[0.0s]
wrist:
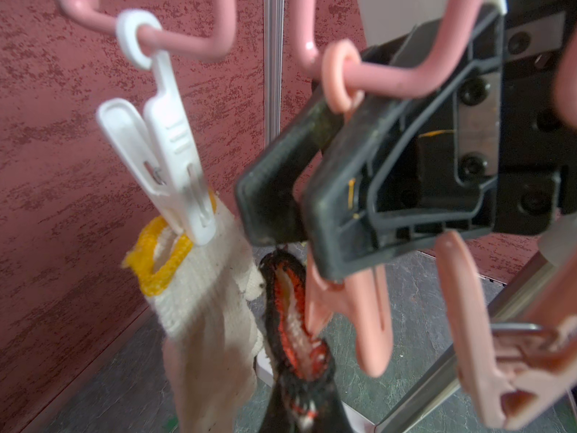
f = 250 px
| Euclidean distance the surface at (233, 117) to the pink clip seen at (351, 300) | 0.551m. |
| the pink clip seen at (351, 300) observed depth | 0.060m. |
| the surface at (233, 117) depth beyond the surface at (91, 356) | 0.125m. |
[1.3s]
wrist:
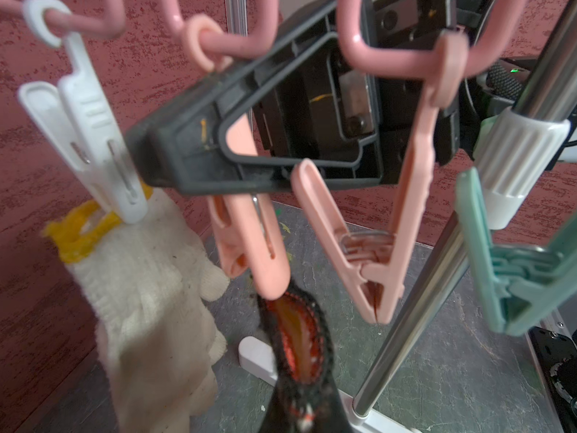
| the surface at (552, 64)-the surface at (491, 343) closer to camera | The surface at (552, 64). |
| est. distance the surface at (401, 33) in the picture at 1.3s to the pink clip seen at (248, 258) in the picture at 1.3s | 0.096m. |
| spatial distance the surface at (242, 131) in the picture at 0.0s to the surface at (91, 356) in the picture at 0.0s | 0.483m. |
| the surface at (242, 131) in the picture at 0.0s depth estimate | 0.594m. |
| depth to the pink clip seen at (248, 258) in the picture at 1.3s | 0.078m. |
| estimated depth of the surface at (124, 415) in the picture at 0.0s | 0.364m. |
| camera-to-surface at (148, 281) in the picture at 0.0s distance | 0.091m. |
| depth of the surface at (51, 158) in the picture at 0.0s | 0.286m. |
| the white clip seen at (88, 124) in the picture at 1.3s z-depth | 0.093m. |
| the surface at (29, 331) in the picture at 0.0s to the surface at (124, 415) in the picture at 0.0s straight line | 0.161m. |
